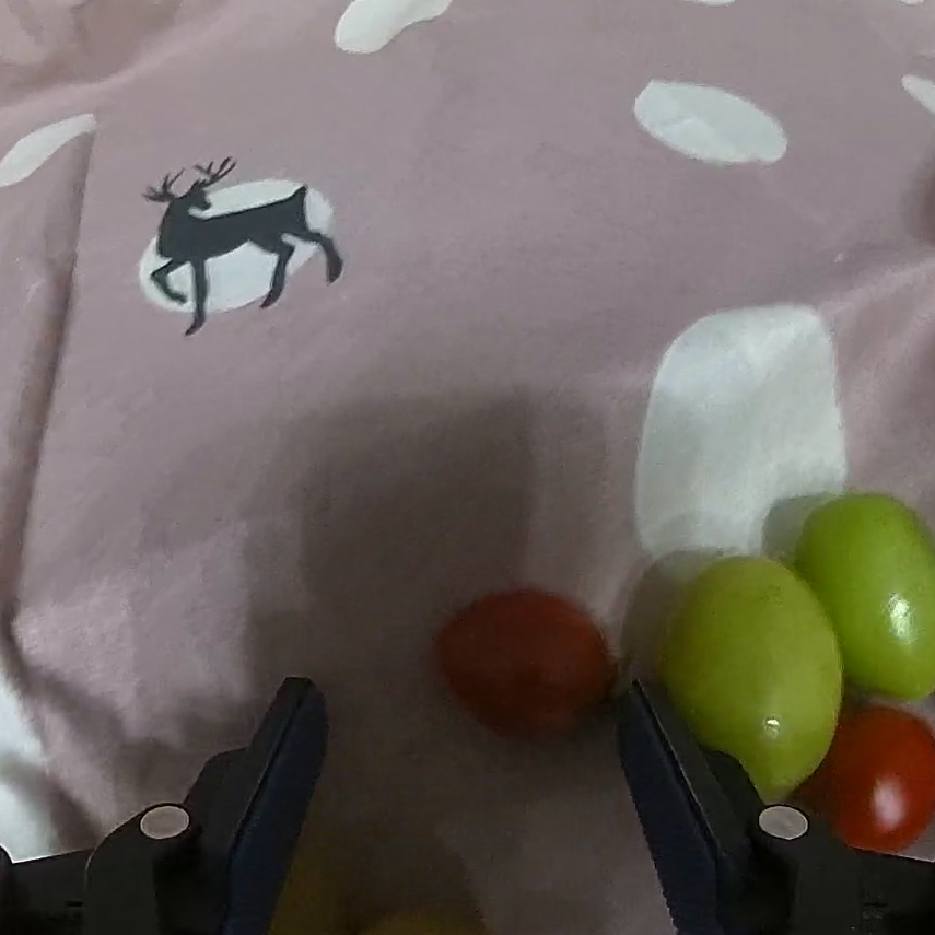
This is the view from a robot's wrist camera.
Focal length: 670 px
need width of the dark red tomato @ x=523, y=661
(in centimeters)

~3 cm.

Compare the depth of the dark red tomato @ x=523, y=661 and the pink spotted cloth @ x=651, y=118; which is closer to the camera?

The dark red tomato.

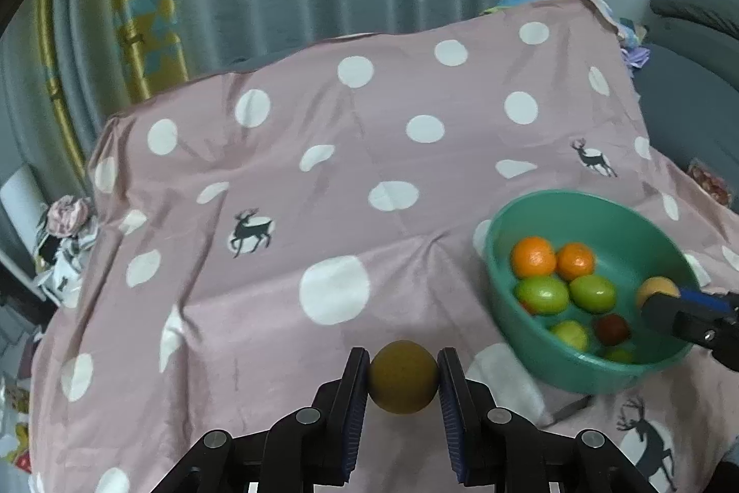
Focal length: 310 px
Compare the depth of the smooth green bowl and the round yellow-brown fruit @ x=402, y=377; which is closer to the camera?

The round yellow-brown fruit.

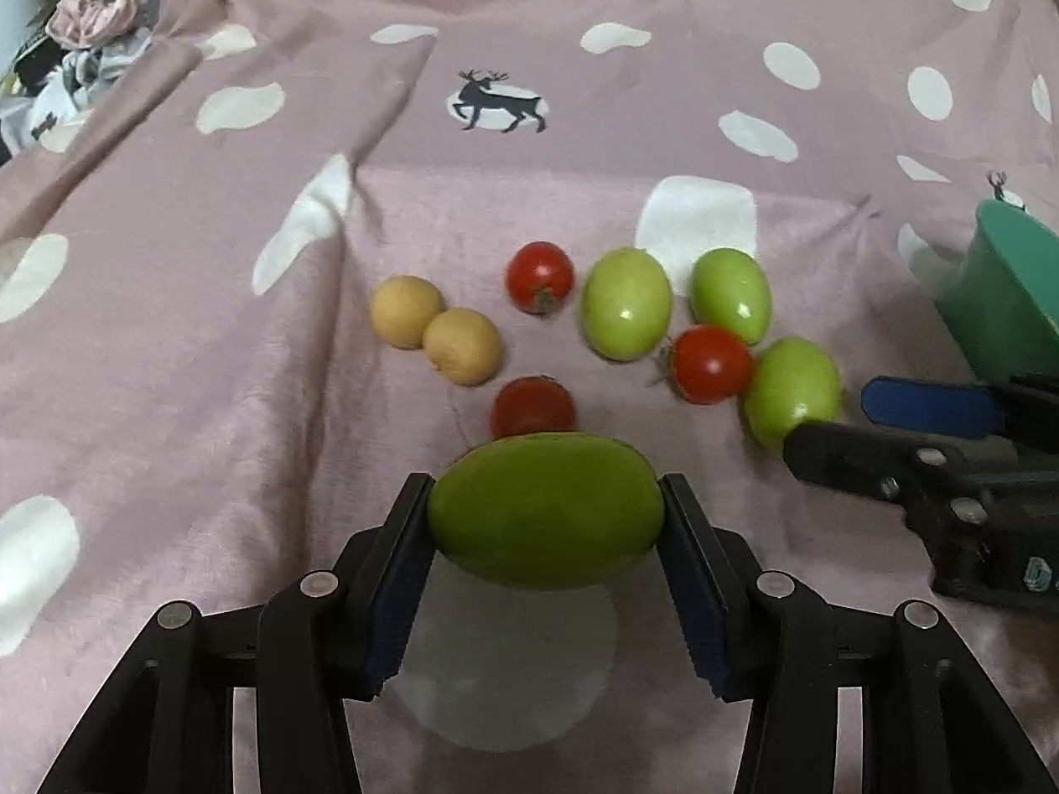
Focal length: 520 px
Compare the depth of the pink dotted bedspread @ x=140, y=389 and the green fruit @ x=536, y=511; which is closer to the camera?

The green fruit.

